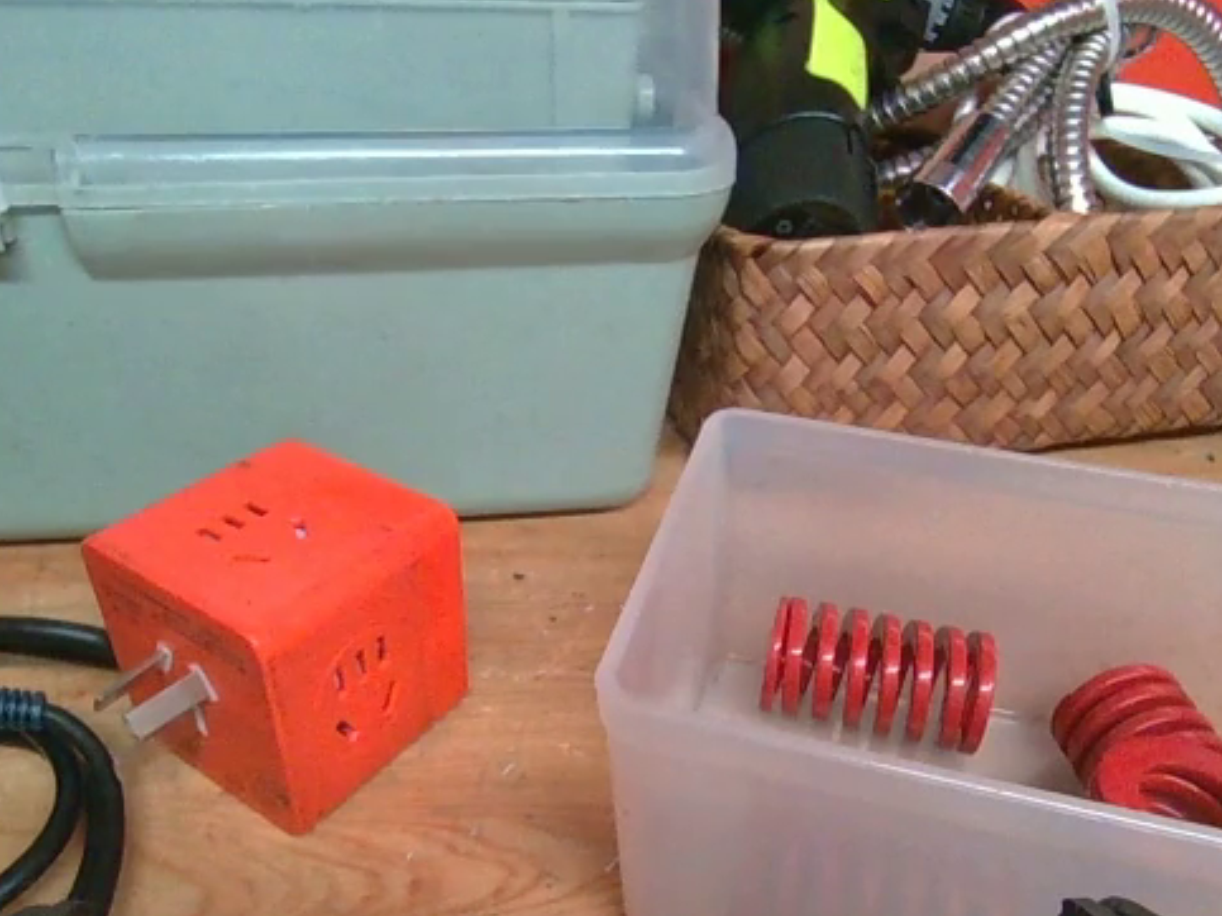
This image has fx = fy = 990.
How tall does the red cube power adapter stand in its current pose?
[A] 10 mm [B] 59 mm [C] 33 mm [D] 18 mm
B
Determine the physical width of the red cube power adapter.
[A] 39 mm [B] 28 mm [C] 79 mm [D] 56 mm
C
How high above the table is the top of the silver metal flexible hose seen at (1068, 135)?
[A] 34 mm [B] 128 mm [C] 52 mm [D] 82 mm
B
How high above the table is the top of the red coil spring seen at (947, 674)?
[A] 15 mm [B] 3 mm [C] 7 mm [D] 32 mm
D
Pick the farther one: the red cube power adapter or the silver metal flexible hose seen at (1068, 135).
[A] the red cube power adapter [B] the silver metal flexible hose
B
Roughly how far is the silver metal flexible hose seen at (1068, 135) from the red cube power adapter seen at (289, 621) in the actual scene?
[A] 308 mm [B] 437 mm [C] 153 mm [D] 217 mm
A
